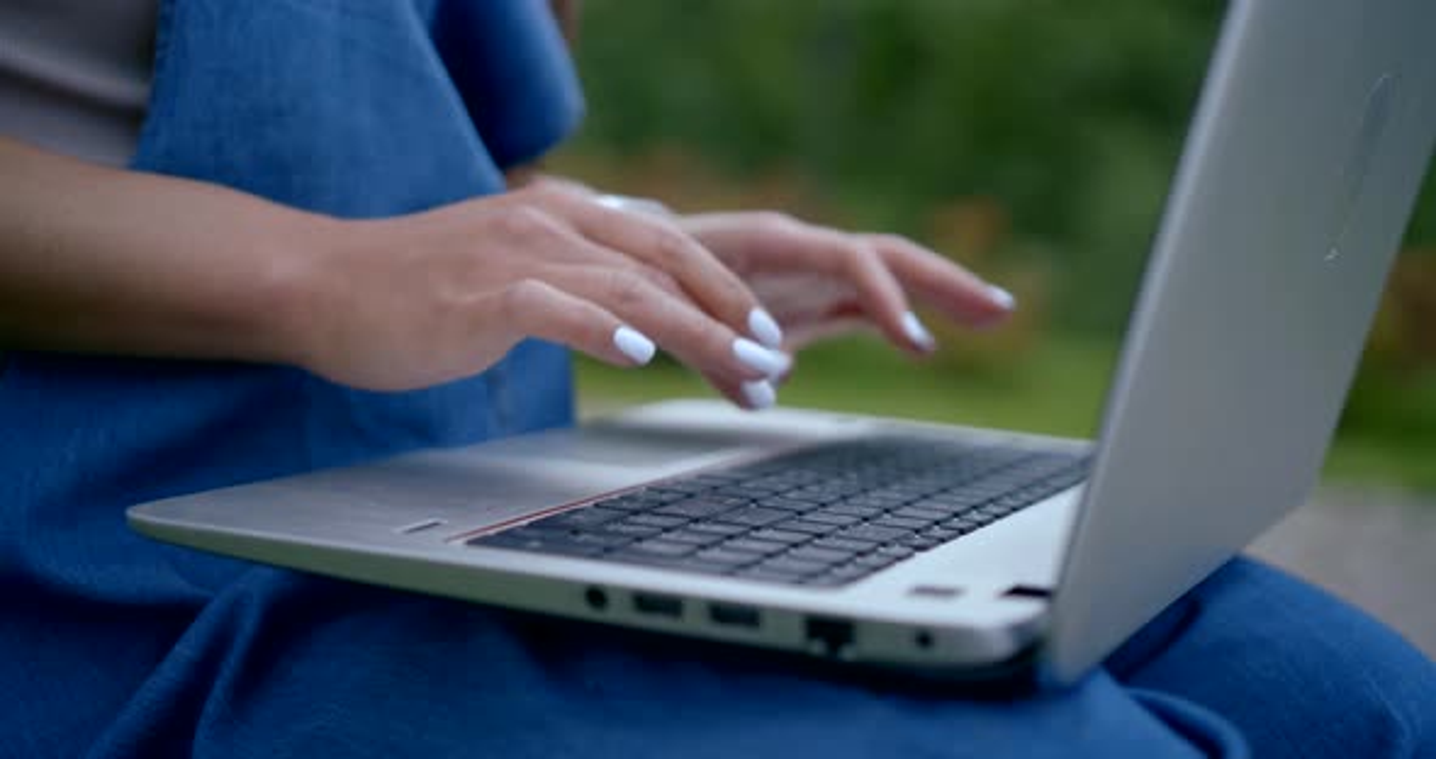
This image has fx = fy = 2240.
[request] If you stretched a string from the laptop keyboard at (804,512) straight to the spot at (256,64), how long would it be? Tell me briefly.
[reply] 26.7 centimetres or so.
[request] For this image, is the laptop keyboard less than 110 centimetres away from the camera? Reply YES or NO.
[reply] YES
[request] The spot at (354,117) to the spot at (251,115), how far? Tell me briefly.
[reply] Looks like 4.5 centimetres.
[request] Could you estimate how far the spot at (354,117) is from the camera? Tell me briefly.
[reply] Around 86.3 centimetres.
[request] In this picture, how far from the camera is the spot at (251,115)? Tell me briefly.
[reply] 83.3 centimetres from the camera.
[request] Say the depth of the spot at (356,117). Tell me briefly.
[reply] 86.4 centimetres from the camera.
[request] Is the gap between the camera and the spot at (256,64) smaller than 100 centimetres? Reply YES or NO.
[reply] YES
